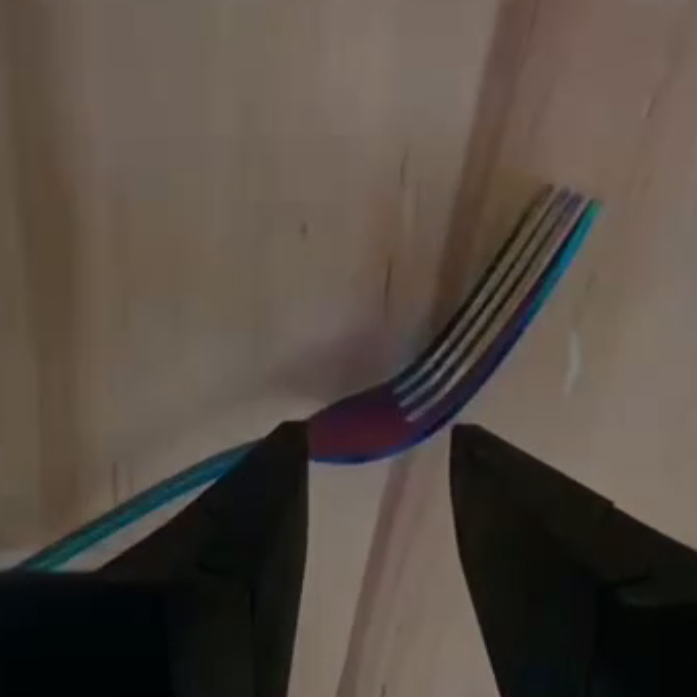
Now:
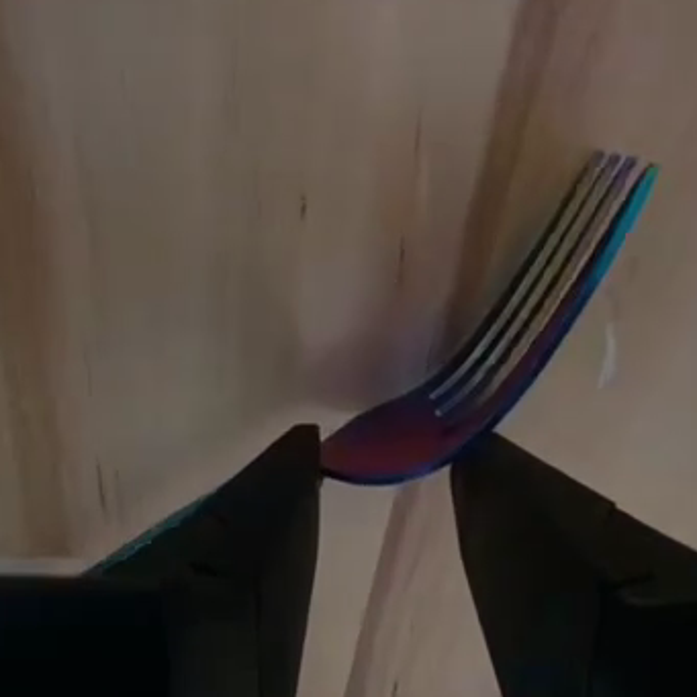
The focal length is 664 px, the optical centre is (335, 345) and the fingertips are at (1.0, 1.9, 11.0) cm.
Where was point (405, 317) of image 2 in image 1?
[393, 320]
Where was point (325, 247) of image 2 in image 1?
[322, 260]
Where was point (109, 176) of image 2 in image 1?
[136, 199]
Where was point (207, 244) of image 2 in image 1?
[218, 257]
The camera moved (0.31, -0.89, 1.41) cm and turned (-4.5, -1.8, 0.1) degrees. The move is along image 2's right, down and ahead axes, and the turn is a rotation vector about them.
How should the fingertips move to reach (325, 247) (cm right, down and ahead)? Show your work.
In image 1: (322, 260)
Lens distortion: small
With the camera's turn undone = (322, 260) rotated by (4.5, 1.8, -0.1) degrees = (343, 206)
Parallax in y = 206 - 247 = -41 px
Pixels from centre = 206 - 345 = -139 px
Depth = (focal length * move down - pixels from centre * move ahead) / parallax = (664 * (-0.89) - (-139) * 1.41) / (-41) = (-590.96 - (-195.99)) / (-41) = -394.97 / (-41) = 9.6 cm
Right of the camera = (x - centre x) * depth / focal length = (325 - 335) * 9.6 / 664 = -0.1 cm
Down from the camera = (y - centre y) * depth / focal length = (247 - 345) * 9.6 / 664 = -1.4 cm
From the fingertips = (right, down, depth) - fingertips = (-0.1, -1.4, 9.6) - (1.0, 1.9, 11.0) = (-1.1, -3.3, -1.4) cm
Between the fingers? no
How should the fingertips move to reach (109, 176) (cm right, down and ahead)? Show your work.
In image 1: (136, 199)
Lens distortion: small
With the camera's turn undone = (136, 199) rotated by (4.5, 1.8, -0.1) degrees = (154, 145)
Parallax in x = 154 - 109 = 45 px
Pixels from centre = 154 - 335 = -181 px
Depth = (focal length * move right - pixels from centre * move ahead) / parallax = (664 * 0.31 - (-181) * 1.41) / 45 = (205.84 - (-255.21)) / 45 = 461.05 / 45 = 10.2 cm
Right of the camera = (x - centre x) * depth / focal length = (109 - 335) * 10.2 / 664 = -3.5 cm
Down from the camera = (y - centre y) * depth / focal length = (176 - 345) * 10.2 / 664 = -2.6 cm
From the fingertips = (right, down, depth) - fingertips = (-3.5, -2.6, 10.2) - (1.0, 1.9, 11.0) = (-4.5, -4.5, -0.8) cm
Between the fingers? no
